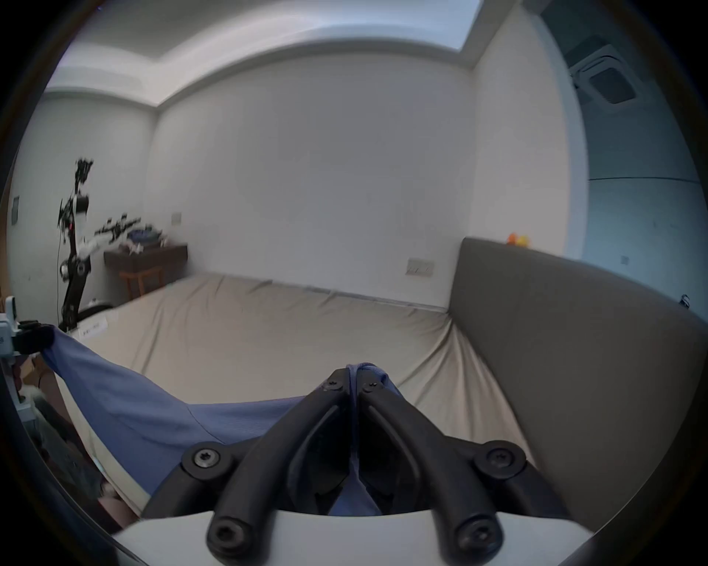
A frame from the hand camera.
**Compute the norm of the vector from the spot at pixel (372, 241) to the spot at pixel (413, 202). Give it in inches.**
14.4 in

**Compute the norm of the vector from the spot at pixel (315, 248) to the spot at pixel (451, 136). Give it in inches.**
47.2 in

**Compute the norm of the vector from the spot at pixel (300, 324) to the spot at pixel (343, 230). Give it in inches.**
26.6 in

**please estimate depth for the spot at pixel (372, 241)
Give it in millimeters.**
1323 mm

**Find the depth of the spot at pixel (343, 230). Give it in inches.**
52.2 in

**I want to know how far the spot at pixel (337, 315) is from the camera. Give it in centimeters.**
108.5 cm

